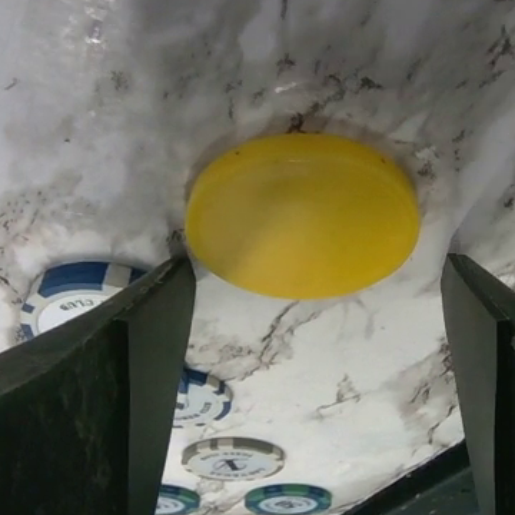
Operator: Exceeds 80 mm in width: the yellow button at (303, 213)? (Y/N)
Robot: N
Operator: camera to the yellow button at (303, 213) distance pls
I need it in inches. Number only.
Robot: 5.1
